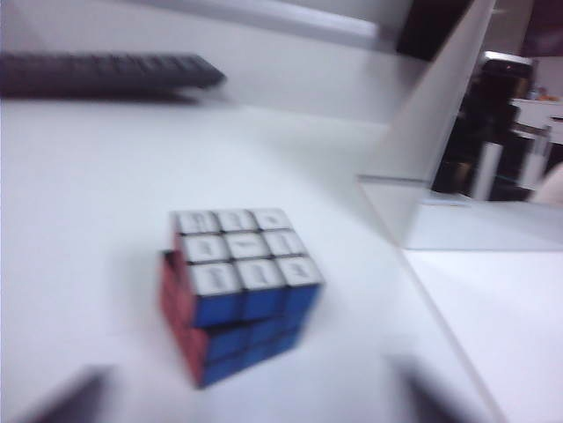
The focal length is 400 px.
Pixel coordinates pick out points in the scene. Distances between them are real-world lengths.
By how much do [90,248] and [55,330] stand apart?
61 millimetres

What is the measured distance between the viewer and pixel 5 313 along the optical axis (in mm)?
192

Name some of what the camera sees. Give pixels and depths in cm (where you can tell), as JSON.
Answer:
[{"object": "keyboard", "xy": [106, 70], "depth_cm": 40.1}, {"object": "mirror", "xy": [441, 115]}]

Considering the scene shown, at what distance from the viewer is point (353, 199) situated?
1.205 feet

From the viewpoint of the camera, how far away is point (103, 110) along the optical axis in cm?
39.6

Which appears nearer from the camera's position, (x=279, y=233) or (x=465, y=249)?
(x=279, y=233)

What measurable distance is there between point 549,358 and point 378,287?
11.4 cm

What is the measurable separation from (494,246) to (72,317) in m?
0.330

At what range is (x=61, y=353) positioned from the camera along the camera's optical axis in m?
0.182

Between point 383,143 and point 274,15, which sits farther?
point 274,15

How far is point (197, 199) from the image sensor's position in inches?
12.09

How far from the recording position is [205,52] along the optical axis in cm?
53.7

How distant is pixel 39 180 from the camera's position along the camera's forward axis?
11.08 inches

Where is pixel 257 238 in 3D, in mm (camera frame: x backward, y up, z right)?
(-187, -12, -15)

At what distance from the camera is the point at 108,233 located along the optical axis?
10.02 inches

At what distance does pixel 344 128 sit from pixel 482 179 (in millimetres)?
183

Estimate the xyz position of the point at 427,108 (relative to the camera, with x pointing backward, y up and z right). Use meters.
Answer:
(-0.303, 0.078, 0.105)

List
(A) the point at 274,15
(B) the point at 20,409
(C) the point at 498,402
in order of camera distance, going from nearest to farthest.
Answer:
(B) the point at 20,409
(C) the point at 498,402
(A) the point at 274,15
